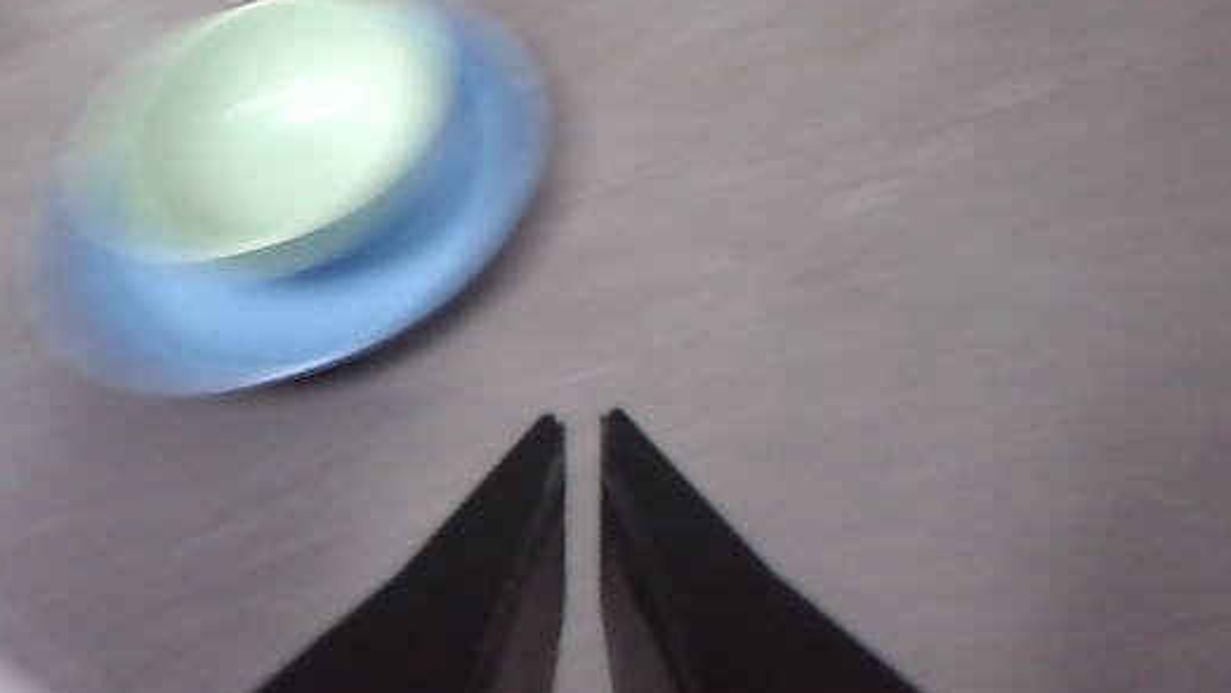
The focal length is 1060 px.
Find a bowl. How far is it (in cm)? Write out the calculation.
Pixel: (274, 116)
Endpoints: (86, 205), (454, 73)
Span in the image = sqrt((454 - 86)^2 + (205 - 73)^2) = 391 px
Actual span ≈ 18.2 cm
Distance from the camera = focal length * actual span / span in the image = 1060 * 18.2 / 391 = 49.3 cm
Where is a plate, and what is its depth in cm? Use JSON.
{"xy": [406, 269], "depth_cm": 44.1}
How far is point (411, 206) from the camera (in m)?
0.460
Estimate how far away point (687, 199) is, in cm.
44.8
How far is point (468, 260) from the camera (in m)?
0.436
